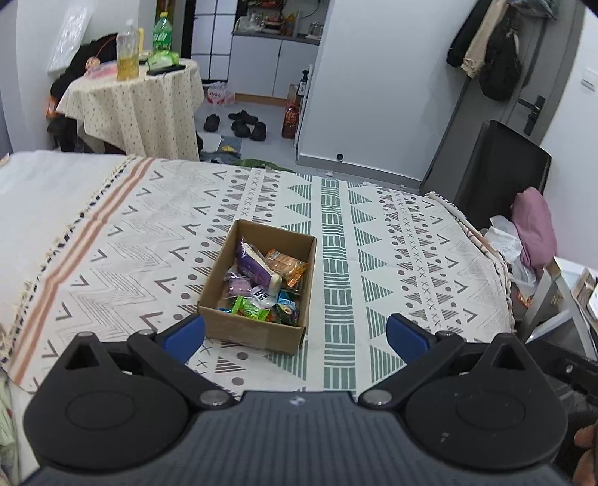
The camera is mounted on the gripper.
Weighing the spot at (176, 74) against the spot at (447, 137) for camera distance, the nearer is the spot at (176, 74).
Comparing the spot at (383, 96) with the spot at (495, 281), the nearer to the camera is the spot at (495, 281).
Looking through the camera, the spot at (200, 123) is about 2.0 m away.
Straight-line distance, the spot at (200, 123) to the spot at (380, 396): 2.4 m.
From where the picture was taken, the spot at (238, 164) is about 1.7 m away.
